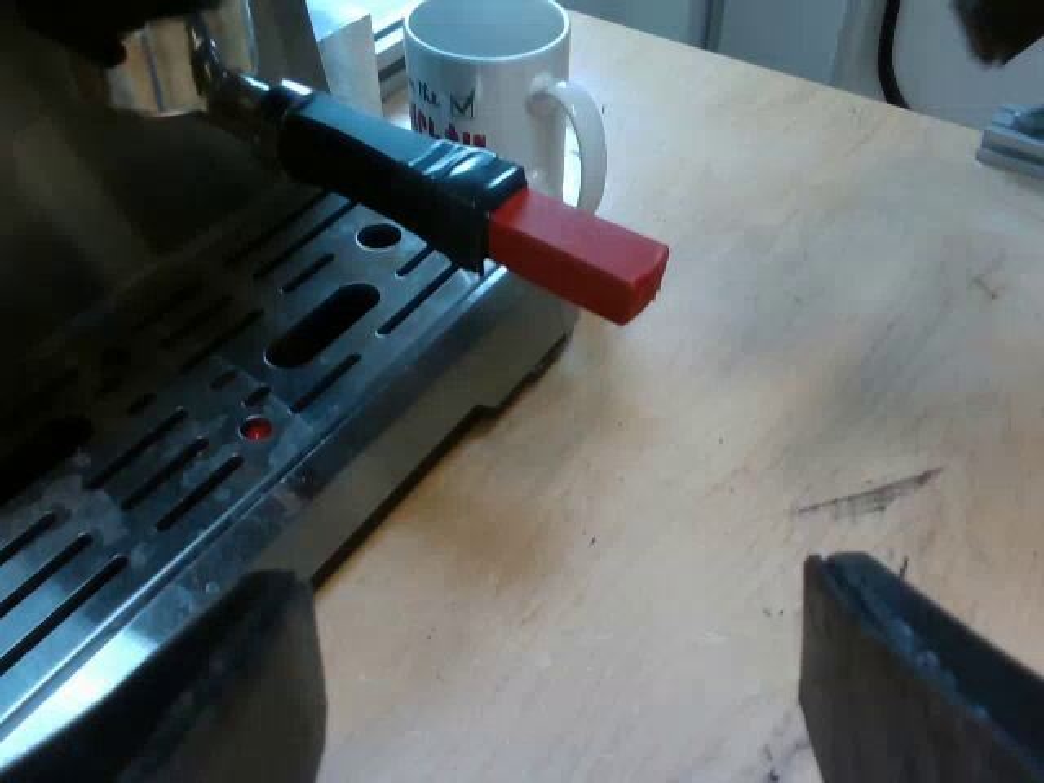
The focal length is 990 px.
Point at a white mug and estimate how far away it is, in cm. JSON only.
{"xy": [486, 61], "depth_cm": 45.3}
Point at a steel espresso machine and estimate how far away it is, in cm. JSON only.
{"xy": [258, 310], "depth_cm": 38.4}
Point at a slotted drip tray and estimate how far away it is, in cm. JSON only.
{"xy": [175, 406], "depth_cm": 34.7}
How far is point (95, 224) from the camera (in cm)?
36.7
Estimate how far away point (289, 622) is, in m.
0.108
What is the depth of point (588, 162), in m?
0.465
